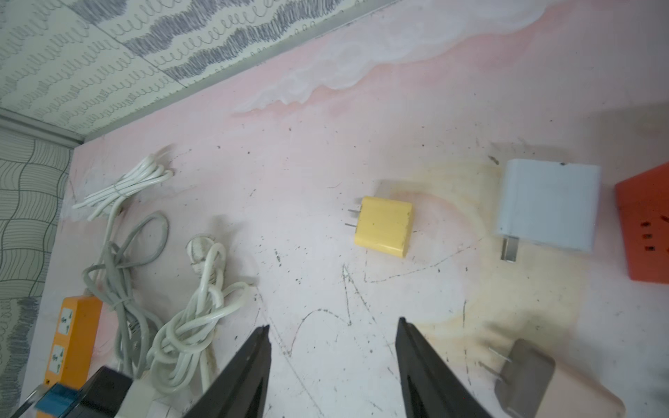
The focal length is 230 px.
(1) Left or right of the gripper: the yellow plug near [386, 216]?
Solution: right
(2) Please report the distance between the lens and the yellow plug near [386, 216].
Solution: 19.0 cm
